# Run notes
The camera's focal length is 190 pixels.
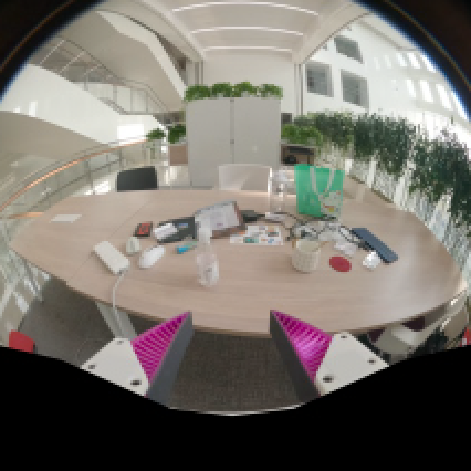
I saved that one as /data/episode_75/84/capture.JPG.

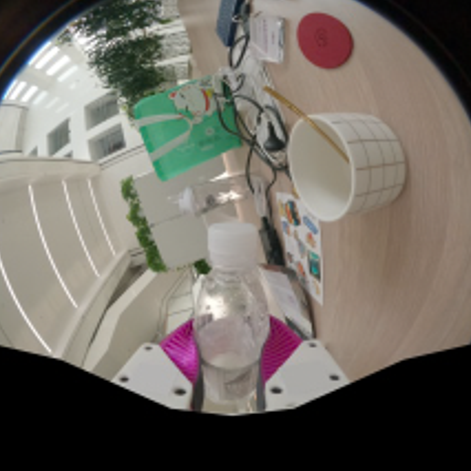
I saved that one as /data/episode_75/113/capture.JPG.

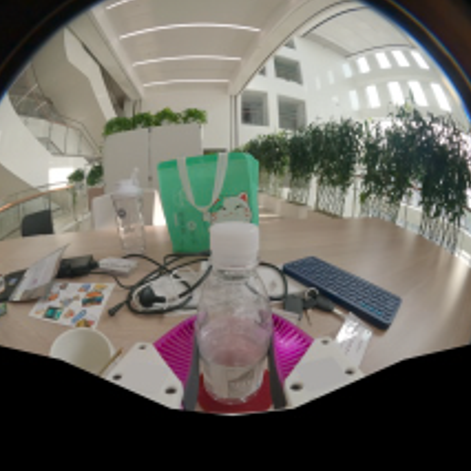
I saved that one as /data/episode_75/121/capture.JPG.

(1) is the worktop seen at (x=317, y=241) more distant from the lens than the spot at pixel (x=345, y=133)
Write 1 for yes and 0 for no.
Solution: 0
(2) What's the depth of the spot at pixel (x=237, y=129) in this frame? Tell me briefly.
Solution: Maybe 5.64m.
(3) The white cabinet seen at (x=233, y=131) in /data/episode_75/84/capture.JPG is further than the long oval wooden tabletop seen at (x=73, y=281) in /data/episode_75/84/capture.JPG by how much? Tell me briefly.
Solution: My estimate is 2.17m.
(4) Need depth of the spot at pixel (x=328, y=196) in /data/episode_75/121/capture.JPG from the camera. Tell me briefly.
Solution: About 2.44m.
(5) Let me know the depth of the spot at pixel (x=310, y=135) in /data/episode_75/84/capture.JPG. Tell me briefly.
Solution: Around 2.59m.
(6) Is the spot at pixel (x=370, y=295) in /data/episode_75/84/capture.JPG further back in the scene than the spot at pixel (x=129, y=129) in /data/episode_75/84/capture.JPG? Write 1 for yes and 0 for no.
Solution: 0
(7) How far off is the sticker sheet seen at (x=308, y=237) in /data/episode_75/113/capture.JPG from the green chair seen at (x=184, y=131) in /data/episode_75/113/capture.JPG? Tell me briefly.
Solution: I'd say 0.38m.
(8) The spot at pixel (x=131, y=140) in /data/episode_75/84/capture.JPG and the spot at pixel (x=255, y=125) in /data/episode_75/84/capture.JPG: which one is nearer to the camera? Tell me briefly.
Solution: The spot at pixel (x=255, y=125) in /data/episode_75/84/capture.JPG is closer.
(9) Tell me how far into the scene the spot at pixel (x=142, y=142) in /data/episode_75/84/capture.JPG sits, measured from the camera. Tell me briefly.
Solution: 3.96m or so.
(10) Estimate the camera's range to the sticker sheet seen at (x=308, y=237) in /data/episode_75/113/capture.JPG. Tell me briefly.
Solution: About 0.32m from the camera.
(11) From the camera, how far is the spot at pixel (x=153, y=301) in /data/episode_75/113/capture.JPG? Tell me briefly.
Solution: 5.46m.
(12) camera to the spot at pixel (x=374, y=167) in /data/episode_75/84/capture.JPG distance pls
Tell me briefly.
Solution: I'd estimate 2.44m.
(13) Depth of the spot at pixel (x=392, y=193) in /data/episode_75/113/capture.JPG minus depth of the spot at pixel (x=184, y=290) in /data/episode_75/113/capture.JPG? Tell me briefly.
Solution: Estimated -5.67m.
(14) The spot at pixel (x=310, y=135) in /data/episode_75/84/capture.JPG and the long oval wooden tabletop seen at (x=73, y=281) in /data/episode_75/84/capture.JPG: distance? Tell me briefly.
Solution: I get 3.25m.
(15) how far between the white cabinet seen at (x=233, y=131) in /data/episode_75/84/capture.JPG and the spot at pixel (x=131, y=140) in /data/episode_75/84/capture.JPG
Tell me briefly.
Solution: Around 2.57m, point to point.
